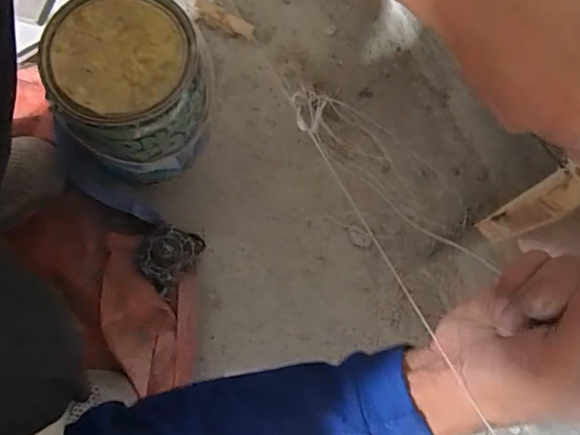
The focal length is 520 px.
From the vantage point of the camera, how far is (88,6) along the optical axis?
0.546 m

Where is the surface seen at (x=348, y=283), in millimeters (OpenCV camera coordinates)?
(77, 89, 697)

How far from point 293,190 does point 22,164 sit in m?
0.352

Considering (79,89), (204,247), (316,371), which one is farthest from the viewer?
(204,247)

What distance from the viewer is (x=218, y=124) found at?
0.722m

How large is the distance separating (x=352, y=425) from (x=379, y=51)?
619 millimetres

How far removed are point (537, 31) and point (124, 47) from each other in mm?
434

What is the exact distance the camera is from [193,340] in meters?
0.641

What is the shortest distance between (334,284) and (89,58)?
406 millimetres

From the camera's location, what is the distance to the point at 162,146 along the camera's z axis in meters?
0.586

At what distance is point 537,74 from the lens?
236 millimetres

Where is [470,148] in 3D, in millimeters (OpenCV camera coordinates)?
(252, -97, 744)

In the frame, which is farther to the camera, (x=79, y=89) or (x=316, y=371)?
(x=79, y=89)

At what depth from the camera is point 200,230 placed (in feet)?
2.237

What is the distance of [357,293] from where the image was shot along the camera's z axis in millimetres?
698

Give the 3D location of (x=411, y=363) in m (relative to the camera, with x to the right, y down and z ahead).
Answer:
(0.069, 0.083, 0.296)

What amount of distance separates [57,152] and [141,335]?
264 mm

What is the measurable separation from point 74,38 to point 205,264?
12.16 inches

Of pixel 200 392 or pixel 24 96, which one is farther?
pixel 24 96

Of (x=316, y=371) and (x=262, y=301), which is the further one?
(x=262, y=301)

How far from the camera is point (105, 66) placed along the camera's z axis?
0.540 metres

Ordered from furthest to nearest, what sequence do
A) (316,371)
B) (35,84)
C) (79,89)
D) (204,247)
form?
(35,84)
(204,247)
(79,89)
(316,371)

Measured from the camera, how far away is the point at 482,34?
24.3 cm
